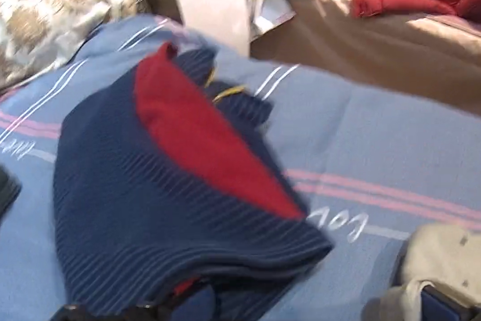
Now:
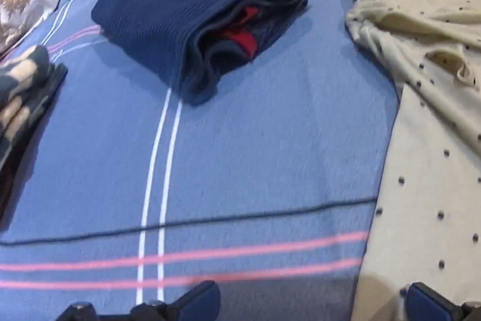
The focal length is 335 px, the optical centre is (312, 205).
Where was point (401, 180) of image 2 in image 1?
out of view
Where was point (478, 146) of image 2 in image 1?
out of view
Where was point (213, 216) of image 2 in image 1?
out of view
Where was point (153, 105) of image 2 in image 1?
out of view
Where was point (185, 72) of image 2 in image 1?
out of view
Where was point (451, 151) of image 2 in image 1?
out of view
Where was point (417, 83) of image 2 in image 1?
out of view
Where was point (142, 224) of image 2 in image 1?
out of view
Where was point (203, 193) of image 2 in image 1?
out of view
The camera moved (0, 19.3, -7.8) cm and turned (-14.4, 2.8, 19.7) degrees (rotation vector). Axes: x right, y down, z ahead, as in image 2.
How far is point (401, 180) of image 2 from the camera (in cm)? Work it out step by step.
Match in image 1: out of view, so can't triangulate
Estimated depth ≈ 18.8 cm
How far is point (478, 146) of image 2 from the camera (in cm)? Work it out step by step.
Match in image 1: out of view, so can't triangulate
Estimated depth ≈ 19.3 cm
